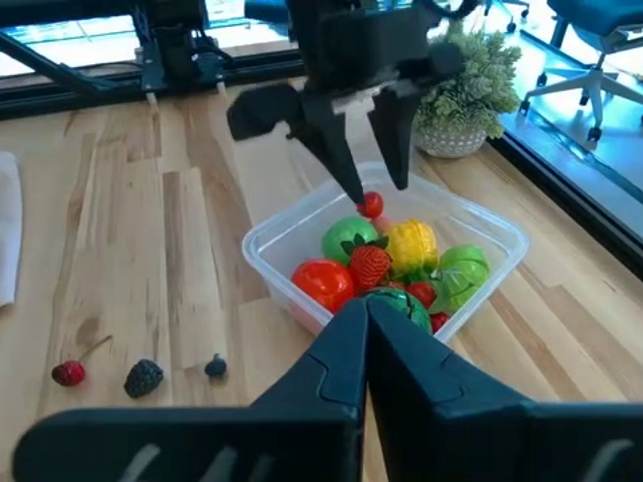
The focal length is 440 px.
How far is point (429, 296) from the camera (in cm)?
34.1
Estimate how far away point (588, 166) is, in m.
2.196
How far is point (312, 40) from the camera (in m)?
0.305
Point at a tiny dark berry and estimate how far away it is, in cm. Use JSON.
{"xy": [142, 382], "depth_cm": 31.4}
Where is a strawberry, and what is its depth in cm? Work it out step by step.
Location: (369, 267)
Opposite edges: (348, 267), (388, 254)
Size in pixels = sqrt((388 - 348)**2 + (267 - 254)**2) = 42 px
Physical size ~ 3.4 cm
Depth = focal length * physical size / size in pixels = 440 * 3.4 / 42 = 35.6 cm
